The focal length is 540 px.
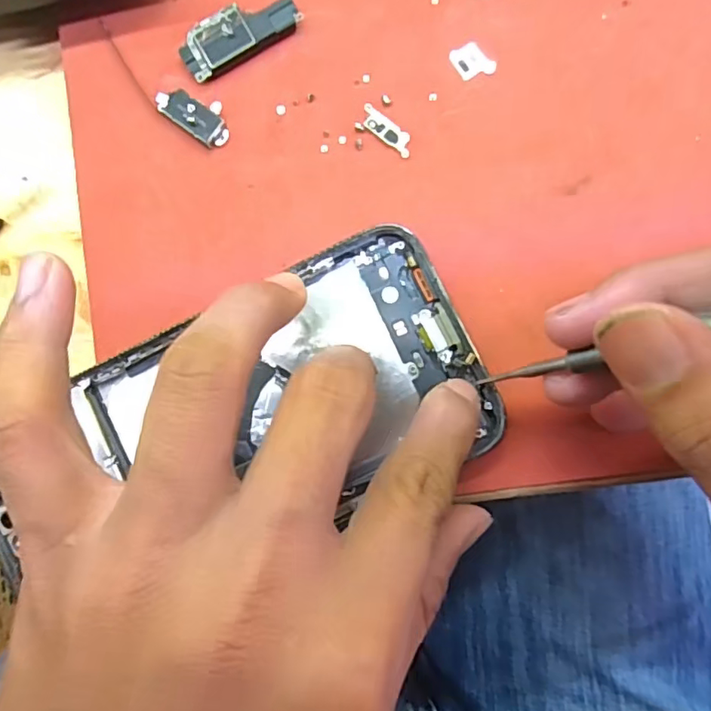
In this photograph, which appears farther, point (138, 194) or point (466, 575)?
point (466, 575)

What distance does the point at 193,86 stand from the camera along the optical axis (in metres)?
0.179

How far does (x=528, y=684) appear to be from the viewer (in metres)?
0.313

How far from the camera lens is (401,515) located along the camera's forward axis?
0.124 metres

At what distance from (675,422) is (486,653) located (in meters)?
0.278

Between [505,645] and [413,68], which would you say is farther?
[505,645]

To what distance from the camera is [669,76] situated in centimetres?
17.3

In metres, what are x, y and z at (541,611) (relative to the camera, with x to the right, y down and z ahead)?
(0.104, 0.143, 0.307)

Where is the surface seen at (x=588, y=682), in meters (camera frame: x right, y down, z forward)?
(0.125, 0.176, 0.296)

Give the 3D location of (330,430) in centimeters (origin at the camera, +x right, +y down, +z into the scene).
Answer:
(-0.5, 1.5, 11.2)

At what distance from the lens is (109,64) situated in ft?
0.595

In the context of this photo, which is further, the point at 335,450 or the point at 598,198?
the point at 598,198

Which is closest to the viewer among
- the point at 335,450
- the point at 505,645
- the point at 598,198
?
the point at 335,450

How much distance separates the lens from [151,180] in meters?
0.181

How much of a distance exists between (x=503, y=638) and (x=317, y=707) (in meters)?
0.271

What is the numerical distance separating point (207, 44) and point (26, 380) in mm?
127

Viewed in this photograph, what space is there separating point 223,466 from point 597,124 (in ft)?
0.506

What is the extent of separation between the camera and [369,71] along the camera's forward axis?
0.178 metres

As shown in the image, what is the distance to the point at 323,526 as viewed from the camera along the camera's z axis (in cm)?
11.1

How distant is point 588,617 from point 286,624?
0.258m

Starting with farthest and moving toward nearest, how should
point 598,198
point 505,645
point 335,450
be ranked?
point 505,645 → point 598,198 → point 335,450

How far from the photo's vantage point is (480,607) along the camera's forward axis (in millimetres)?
338

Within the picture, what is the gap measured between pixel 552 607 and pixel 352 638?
0.815ft
